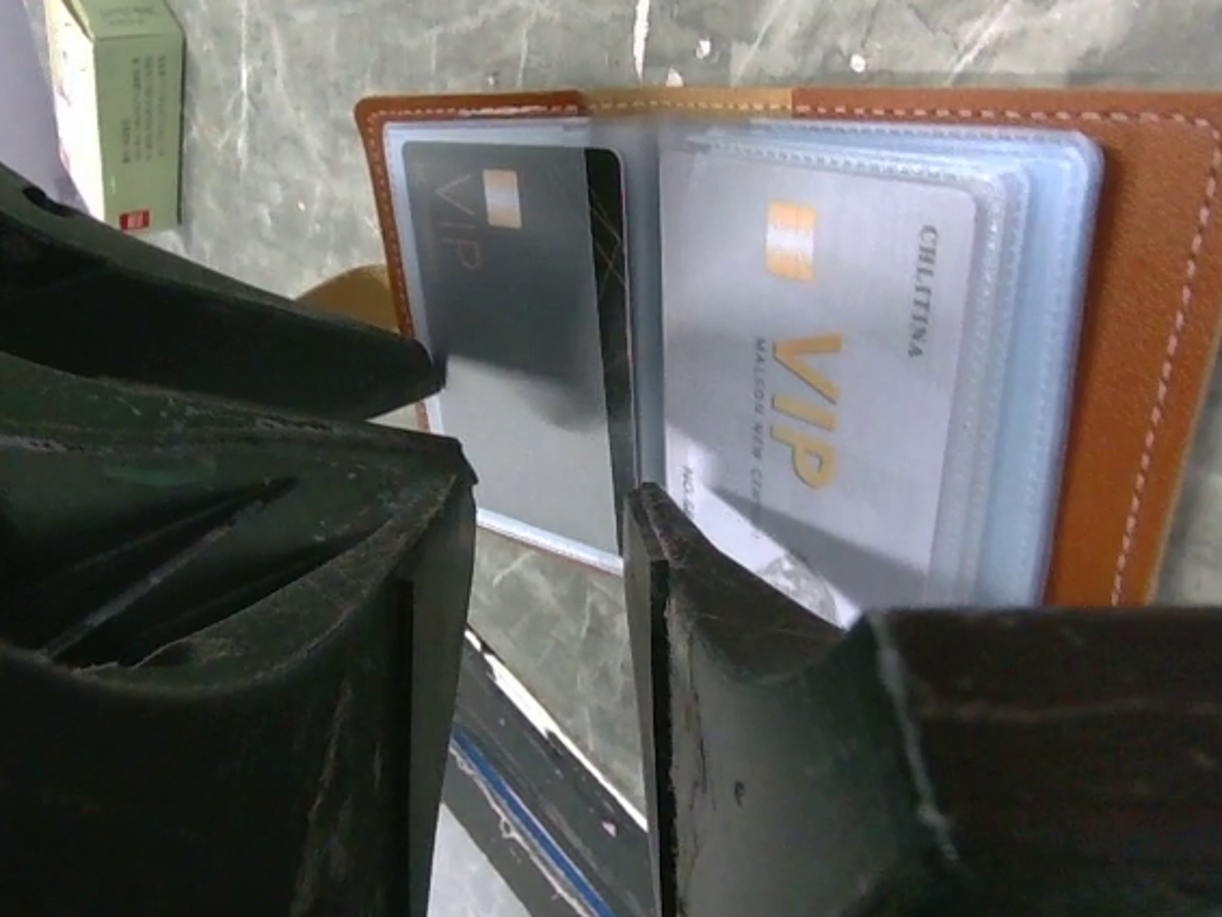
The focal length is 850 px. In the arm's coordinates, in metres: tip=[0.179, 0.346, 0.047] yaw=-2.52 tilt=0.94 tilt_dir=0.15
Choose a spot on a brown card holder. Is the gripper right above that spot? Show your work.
Brown card holder: at (1177, 148)
Where the gripper would land: (656, 444)
Offset right in the image ≈ 0.066 m
Offset up in the image ≈ 0.067 m
Image right, in the arm's axes = (cos(yaw), sin(yaw)) = (cos(-2.52), sin(-2.52)) = (-0.813, -0.582)
Image up, in the arm's axes = (-sin(yaw), cos(yaw)) = (0.582, -0.813)
Move = offset right × image right + offset up × image up = 0.066 × (-0.813, -0.582) + 0.067 × (0.582, -0.813) = (-0.015, -0.093) m
Target = tip + move = (0.179, 0.346) + (-0.015, -0.093) = (0.164, 0.253) m
Distance to move = √((-0.015)² + (-0.093)²) = 0.094 m
Lined up (within 0.02 m)? 0.094 ≥ 0.02, so no
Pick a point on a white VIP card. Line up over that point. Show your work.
White VIP card: at (816, 277)
Where the gripper would land: (656, 444)
Offset right in the image ≈ 0.029 m
Offset up in the image ≈ 0.042 m
Image right, in the arm's axes = (cos(yaw), sin(yaw)) = (cos(-2.52), sin(-2.52)) = (-0.813, -0.582)
Image up, in the arm's axes = (-sin(yaw), cos(yaw)) = (0.582, -0.813)
Move = offset right × image right + offset up × image up = 0.029 × (-0.813, -0.582) + 0.042 × (0.582, -0.813) = (0.001, -0.051) m
Target = tip + move = (0.179, 0.346) + (0.001, -0.051) = (0.180, 0.295) m
Distance to move = √(0.001² + (-0.051)²) = 0.051 m
Lined up before the move (within 0.02 m)? 0.051 ≥ 0.02, so no
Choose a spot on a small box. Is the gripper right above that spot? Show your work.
Small box: at (115, 35)
Where the gripper would land: (656, 444)
Offset right in the image ≈ -0.259 m
Offset up in the image ≈ 0.053 m
Image right, in the arm's axes = (cos(yaw), sin(yaw)) = (cos(-2.52), sin(-2.52)) = (-0.813, -0.582)
Image up, in the arm's axes = (-sin(yaw), cos(yaw)) = (0.582, -0.813)
Move = offset right × image right + offset up × image up = -0.259 × (-0.813, -0.582) + 0.053 × (0.582, -0.813) = (0.241, 0.108) m
Target = tip + move = (0.179, 0.346) + (0.241, 0.108) = (0.420, 0.454) m
Distance to move = √(0.241² + 0.108²) = 0.264 m
Lined up (within 0.02 m)? 0.264 ≥ 0.02, so no
